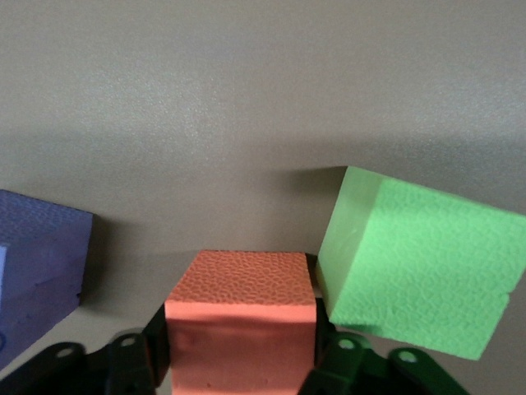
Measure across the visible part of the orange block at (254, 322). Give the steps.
Actual size ~ 5.9 cm
Opposite edges: (168, 322), (315, 322)
Size in the image = 315 - 168 = 147 px
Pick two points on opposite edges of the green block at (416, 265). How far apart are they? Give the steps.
Actual size ~ 7.9 cm
Opposite edges: (323, 239), (509, 292)
Size in the image = sqrt((509 - 323)**2 + (292 - 239)**2) = 193 px
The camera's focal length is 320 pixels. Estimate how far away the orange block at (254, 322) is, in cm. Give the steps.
Distance from the camera = focal length * actual size / size in the image = 320 * 5.9 / 147 = 12.8 cm
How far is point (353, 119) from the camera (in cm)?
16.3
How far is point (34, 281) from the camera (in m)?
0.144
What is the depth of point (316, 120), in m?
0.164
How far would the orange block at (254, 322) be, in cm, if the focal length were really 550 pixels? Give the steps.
Distance from the camera = focal length * actual size / size in the image = 550 * 5.9 / 147 = 22.1 cm
